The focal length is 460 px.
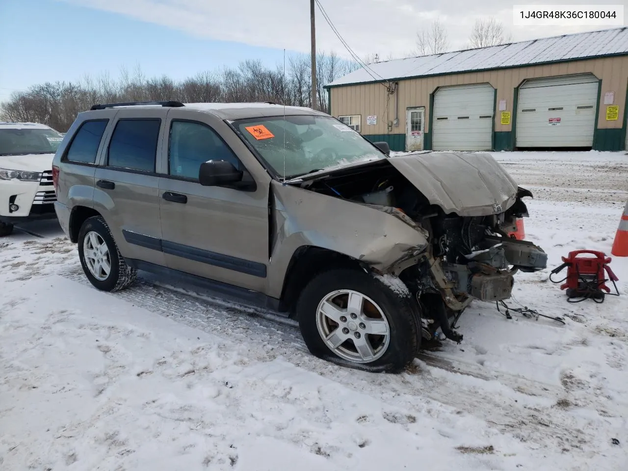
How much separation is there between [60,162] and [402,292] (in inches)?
165

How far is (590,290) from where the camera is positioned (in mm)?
4234

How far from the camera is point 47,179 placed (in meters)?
7.48

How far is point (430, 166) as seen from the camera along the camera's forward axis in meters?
3.35

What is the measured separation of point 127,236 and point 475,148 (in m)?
20.9

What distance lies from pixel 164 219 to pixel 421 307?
2.33m

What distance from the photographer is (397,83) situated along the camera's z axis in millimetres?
24125

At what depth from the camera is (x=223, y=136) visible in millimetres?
3682

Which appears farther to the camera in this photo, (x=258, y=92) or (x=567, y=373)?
(x=258, y=92)

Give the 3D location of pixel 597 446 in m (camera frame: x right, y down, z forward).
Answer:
(1.49, 1.11, 2.43)

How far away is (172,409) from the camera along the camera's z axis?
2.83 metres

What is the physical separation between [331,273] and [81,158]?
331 cm

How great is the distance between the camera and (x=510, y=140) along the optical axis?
69.5ft

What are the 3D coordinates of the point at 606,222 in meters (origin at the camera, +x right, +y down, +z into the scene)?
(4.38, -0.19, 6.93)

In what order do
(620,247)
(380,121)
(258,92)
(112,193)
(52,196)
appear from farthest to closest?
(258,92), (380,121), (52,196), (620,247), (112,193)

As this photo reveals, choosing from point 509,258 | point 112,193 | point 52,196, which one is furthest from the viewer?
point 52,196

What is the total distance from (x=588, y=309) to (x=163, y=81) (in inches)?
2029

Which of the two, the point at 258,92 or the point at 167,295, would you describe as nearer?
the point at 167,295

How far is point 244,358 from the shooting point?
3436 millimetres

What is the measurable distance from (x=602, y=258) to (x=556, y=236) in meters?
2.12

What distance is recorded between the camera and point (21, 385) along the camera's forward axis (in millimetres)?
3156

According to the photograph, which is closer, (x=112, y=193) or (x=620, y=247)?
(x=112, y=193)

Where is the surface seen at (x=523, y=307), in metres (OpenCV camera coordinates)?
(1.90, 0.65, 4.18)
